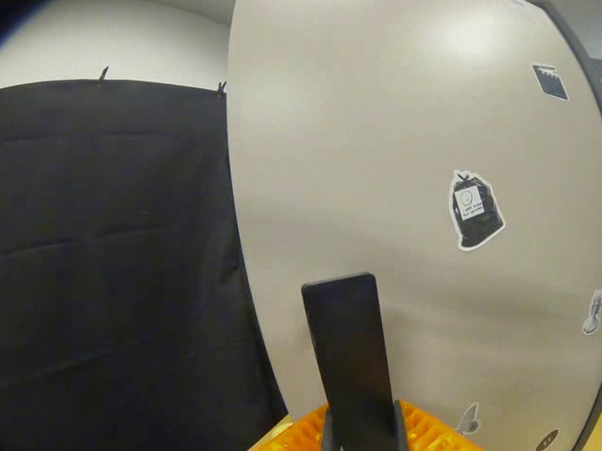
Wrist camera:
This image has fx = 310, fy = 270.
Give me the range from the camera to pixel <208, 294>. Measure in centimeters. I'd estimate 103.0 cm.
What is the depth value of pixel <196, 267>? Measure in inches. 40.3 in.
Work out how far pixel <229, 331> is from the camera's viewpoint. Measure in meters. Approximately 1.041 m.
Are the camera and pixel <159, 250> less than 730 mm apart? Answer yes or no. No
